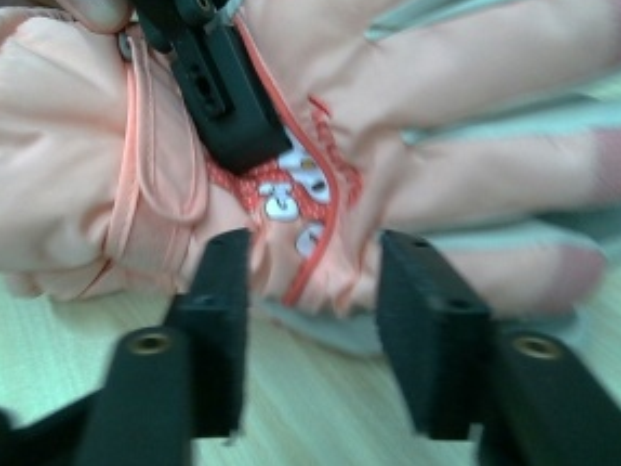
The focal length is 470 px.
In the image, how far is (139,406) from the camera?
55 mm

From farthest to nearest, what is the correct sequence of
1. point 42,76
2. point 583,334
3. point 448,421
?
point 583,334
point 42,76
point 448,421

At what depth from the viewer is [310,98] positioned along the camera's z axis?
0.13 m

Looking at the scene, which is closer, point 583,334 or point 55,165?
point 55,165

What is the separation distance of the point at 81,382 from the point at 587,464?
0.507 feet

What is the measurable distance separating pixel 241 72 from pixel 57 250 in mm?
78

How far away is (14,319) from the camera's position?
17.0 centimetres

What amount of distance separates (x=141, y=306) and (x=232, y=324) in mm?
110

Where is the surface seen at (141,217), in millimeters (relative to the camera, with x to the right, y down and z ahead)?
(-51, -5, 138)

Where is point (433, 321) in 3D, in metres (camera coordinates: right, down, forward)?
(0.018, 0.013, 0.070)

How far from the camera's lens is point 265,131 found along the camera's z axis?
0.14m

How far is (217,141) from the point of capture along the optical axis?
0.14 m

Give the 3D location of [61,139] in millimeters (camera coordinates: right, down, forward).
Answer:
(-75, -28, 134)

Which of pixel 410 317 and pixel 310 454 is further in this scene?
pixel 310 454

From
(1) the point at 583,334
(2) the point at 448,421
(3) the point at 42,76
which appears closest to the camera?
(2) the point at 448,421

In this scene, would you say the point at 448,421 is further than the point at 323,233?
No

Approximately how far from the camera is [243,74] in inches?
5.29

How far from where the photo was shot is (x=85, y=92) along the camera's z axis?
136mm

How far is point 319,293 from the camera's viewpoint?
14.1 centimetres

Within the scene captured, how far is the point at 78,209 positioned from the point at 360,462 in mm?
112

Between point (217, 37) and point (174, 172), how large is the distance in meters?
0.04

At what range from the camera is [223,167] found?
0.481 ft

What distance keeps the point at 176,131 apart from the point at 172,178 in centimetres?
1.5
